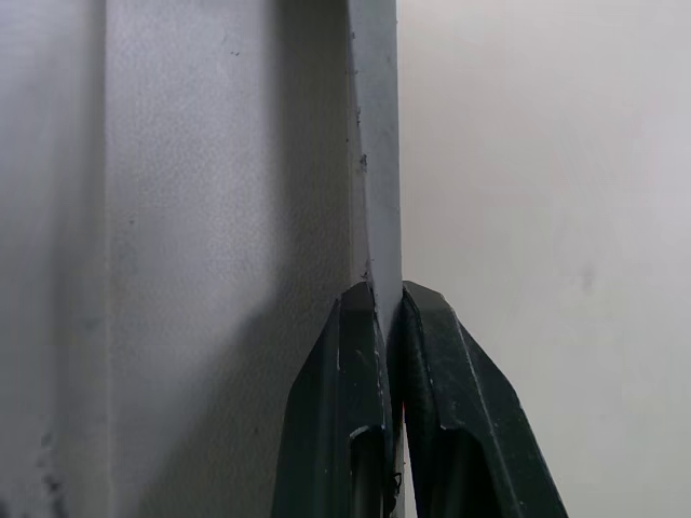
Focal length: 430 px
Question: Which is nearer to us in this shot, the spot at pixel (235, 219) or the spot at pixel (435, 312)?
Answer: the spot at pixel (435, 312)

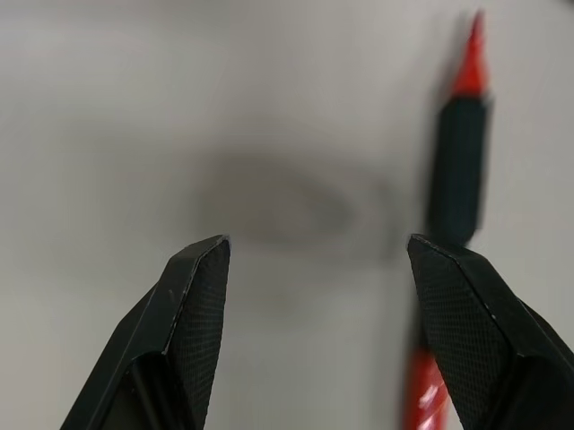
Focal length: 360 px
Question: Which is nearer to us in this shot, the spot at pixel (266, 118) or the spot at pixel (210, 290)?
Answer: the spot at pixel (210, 290)

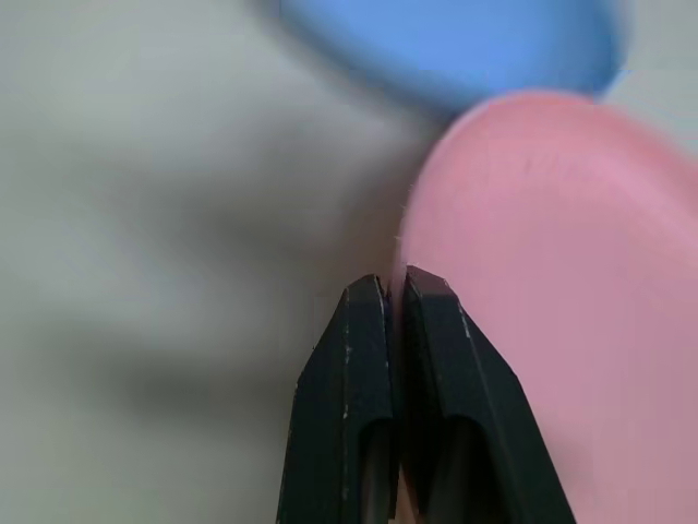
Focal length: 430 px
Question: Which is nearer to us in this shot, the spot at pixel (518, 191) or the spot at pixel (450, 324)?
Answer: the spot at pixel (450, 324)

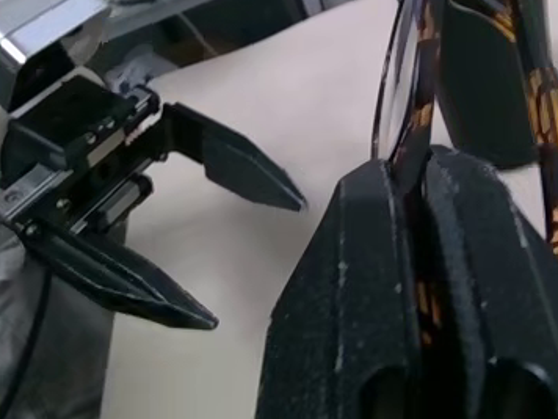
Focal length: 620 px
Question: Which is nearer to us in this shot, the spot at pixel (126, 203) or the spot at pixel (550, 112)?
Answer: the spot at pixel (550, 112)

